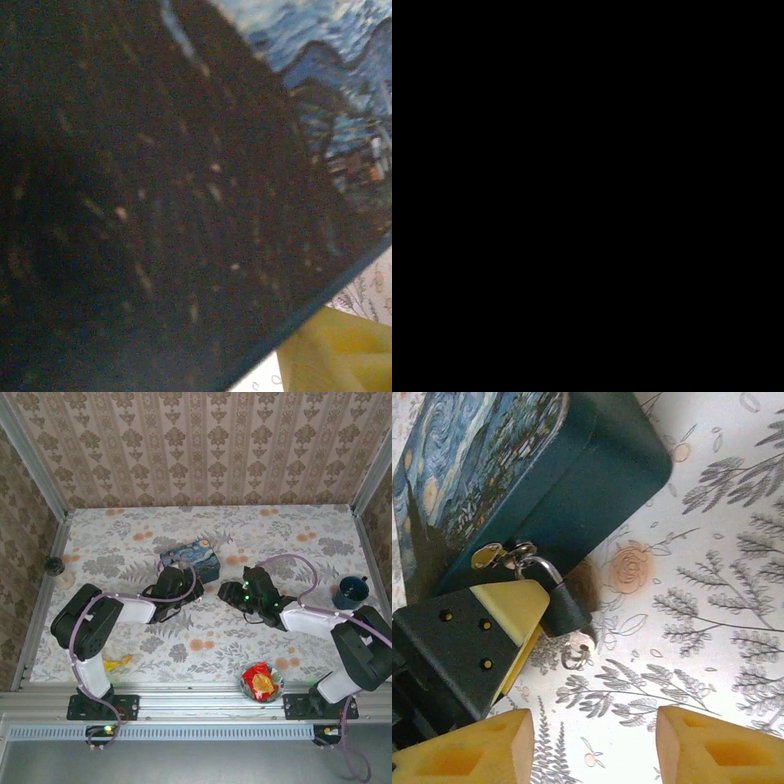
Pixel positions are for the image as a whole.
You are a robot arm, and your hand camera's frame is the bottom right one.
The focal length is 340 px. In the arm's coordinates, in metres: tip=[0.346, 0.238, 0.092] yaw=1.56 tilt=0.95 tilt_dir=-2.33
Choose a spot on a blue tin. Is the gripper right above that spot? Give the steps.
Blue tin: pixel (512, 486)
Going straight down, the gripper lands at: (720, 693)
Error right in the picture ≈ -0.043 m
Error up in the picture ≈ 0.087 m
Picture right, in the arm's axes = (cos(yaw), sin(yaw)) = (cos(1.56), sin(1.56)) = (0.011, 1.000)
Picture up, in the arm's axes = (-sin(yaw), cos(yaw)) = (-1.000, 0.011)
Move = error right × picture right + error up × picture up = -0.043 × (0.011, 1.000) + 0.087 × (-1.000, 0.011) = (-0.087, -0.042) m
Goal = tip + move = (0.346, 0.238) + (-0.087, -0.042) = (0.259, 0.196) m
Length of the move = √((-0.087)² + (-0.042)²) = 0.097 m
Lined up (within 0.02 m)? 0.097 ≥ 0.02, so no
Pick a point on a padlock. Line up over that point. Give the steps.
Padlock: pixel (565, 610)
Going straight down, the gripper lands at: (720, 693)
Error right in the picture ≈ -0.071 m
Error up in the picture ≈ 0.042 m
Picture right, in the arm's axes = (cos(yaw), sin(yaw)) = (cos(1.56), sin(1.56)) = (0.011, 1.000)
Picture up, in the arm's axes = (-sin(yaw), cos(yaw)) = (-1.000, 0.011)
Move = error right × picture right + error up × picture up = -0.071 × (0.011, 1.000) + 0.042 × (-1.000, 0.011) = (-0.043, -0.071) m
Goal = tip + move = (0.346, 0.238) + (-0.043, -0.071) = (0.303, 0.167) m
Length of the move = √((-0.043)² + (-0.071)²) = 0.083 m
Lined up before the move (within 0.02 m)? 0.083 ≥ 0.02, so no
